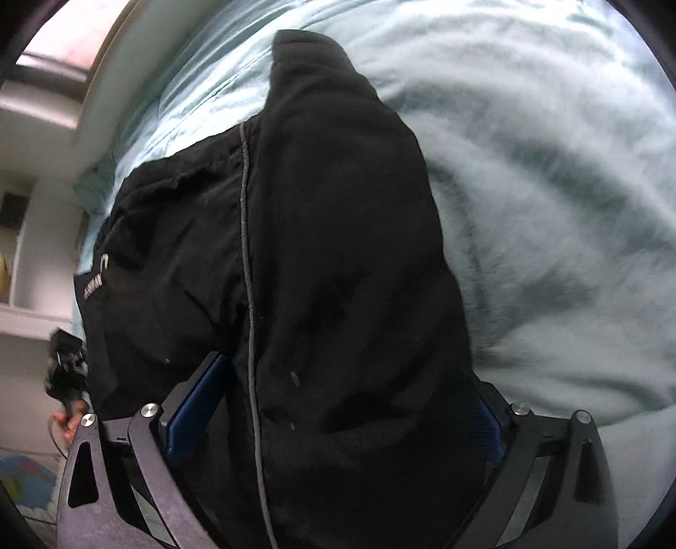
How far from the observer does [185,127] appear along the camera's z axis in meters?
0.22

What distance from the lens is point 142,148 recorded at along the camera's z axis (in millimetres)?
311

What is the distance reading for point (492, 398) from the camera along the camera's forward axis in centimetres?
7.1

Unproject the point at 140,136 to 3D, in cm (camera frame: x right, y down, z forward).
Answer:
(-39.3, -28.5, 33.8)

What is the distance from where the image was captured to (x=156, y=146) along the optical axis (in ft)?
0.87

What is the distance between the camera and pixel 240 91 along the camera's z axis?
0.17m

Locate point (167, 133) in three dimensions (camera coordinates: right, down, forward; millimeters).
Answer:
(-231, -199, 252)

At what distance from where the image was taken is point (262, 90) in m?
0.16

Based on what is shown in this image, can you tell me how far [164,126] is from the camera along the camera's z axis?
268 millimetres

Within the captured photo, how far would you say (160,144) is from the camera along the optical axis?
10.16 inches

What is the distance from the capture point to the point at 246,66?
17.3cm
